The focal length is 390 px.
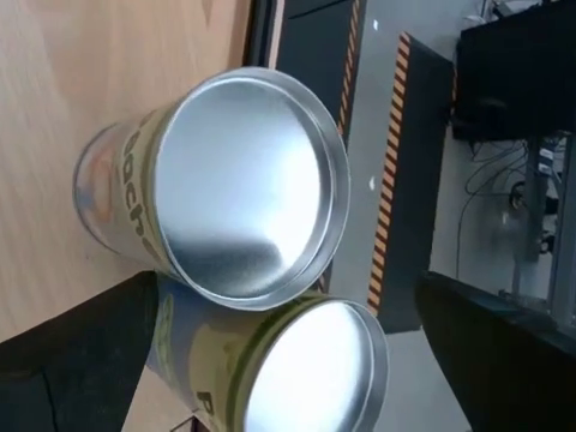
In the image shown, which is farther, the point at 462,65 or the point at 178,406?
the point at 462,65

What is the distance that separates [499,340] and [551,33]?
2.58 meters

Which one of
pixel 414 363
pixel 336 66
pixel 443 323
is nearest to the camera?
pixel 443 323

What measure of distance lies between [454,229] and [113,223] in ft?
8.61

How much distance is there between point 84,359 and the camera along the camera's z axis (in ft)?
0.21

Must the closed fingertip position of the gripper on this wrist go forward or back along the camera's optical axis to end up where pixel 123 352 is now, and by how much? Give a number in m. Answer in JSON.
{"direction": "back", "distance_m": 0.030}

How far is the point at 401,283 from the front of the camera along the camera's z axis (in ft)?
7.09

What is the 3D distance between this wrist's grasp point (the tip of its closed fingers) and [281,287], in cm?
1.7

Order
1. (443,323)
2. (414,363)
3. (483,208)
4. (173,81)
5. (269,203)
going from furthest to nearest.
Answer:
(483,208)
(414,363)
(173,81)
(269,203)
(443,323)

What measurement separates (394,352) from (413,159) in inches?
43.11

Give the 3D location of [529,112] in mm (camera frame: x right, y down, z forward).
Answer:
(1262, -544, 2137)

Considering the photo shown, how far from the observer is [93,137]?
0.17 m

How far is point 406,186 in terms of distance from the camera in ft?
7.06

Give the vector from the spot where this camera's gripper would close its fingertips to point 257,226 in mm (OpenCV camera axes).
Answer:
(-10, -16, 9)

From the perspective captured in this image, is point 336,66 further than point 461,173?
No

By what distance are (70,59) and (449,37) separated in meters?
2.67

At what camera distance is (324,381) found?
14.0 centimetres

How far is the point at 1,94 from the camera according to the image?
0.480ft

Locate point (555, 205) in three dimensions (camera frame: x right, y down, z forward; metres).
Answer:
(1.633, -0.062, 2.510)

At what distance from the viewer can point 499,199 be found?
8.922ft

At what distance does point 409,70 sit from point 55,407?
233.7cm

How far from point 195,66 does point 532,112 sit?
237.9 centimetres

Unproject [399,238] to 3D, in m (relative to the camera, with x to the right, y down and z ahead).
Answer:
(0.588, 0.120, 2.128)

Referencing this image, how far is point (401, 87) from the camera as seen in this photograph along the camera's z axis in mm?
2096

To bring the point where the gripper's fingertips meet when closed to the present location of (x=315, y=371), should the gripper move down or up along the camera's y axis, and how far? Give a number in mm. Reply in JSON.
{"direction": "down", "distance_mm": 35}

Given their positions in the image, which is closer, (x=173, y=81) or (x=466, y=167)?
(x=173, y=81)

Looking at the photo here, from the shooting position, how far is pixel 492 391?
0.264ft
